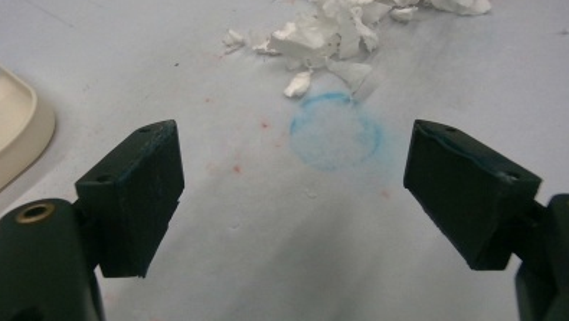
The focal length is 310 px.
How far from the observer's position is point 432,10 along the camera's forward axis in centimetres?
19.8

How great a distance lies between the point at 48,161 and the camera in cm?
17.5

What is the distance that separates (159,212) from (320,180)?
0.078 meters

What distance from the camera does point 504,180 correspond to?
0.069 metres

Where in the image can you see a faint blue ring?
(337, 131)

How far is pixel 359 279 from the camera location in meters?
0.121

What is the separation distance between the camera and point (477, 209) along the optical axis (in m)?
0.076

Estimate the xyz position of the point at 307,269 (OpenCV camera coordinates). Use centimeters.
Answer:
(0.9, 4.4, 12.6)

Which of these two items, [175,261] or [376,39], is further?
[376,39]

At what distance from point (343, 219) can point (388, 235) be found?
1.9 cm

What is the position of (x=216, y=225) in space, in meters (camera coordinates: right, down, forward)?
(-0.031, 0.029, 0.141)

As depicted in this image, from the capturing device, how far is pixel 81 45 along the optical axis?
234mm

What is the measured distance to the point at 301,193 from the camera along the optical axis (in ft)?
0.472

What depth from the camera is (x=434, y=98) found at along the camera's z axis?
162 millimetres

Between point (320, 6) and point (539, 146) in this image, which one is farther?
point (320, 6)

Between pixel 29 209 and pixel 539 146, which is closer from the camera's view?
pixel 29 209

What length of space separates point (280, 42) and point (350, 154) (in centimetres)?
9.0

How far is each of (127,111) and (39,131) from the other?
0.157 feet
